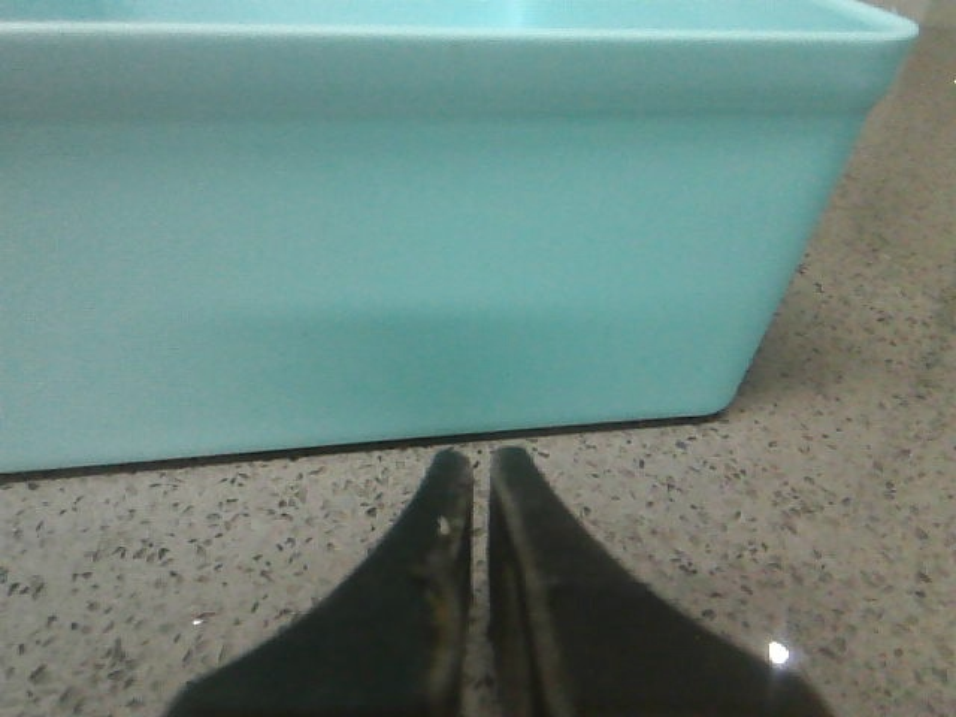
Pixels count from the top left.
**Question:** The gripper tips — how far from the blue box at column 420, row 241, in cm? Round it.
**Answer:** 6

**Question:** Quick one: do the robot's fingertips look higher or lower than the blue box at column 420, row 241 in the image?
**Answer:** lower

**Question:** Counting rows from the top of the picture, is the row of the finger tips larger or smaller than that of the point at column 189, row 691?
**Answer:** smaller

